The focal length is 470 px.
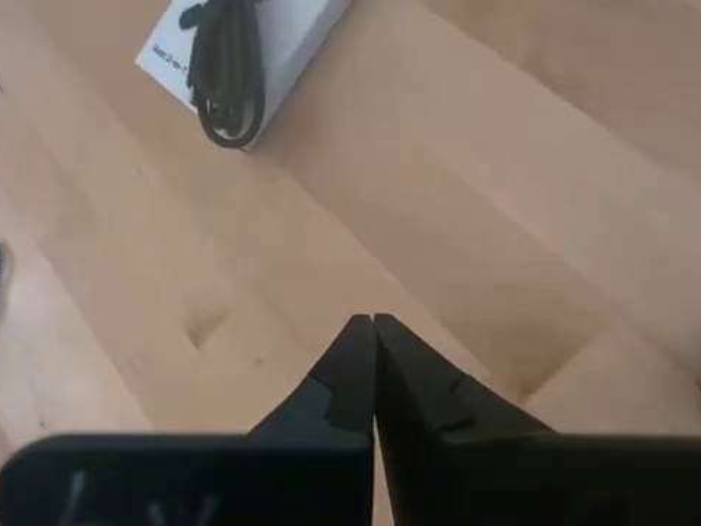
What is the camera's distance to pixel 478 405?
0.212 feet

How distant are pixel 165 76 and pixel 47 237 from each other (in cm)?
12.8

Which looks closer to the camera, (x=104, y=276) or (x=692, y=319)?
(x=692, y=319)

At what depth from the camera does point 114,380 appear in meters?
0.247

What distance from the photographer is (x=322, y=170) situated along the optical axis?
0.215 meters

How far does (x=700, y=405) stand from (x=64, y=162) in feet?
1.080

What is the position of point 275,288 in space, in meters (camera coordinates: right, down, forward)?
(-0.035, 0.012, 0.217)

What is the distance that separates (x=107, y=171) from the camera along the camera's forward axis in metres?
0.266

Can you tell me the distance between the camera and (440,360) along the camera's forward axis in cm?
8.0

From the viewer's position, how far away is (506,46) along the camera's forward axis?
0.625 ft

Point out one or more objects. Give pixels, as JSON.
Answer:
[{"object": "black cable", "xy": [240, 53]}]

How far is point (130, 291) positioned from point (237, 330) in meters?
0.072

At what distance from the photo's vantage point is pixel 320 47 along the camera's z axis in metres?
0.222

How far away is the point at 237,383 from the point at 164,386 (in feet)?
0.146

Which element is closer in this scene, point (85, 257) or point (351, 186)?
point (351, 186)

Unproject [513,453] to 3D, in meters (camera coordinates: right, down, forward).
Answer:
(0.015, 0.017, 0.044)

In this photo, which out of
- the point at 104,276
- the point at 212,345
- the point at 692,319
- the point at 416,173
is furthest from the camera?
the point at 104,276

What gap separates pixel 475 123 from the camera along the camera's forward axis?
191 millimetres
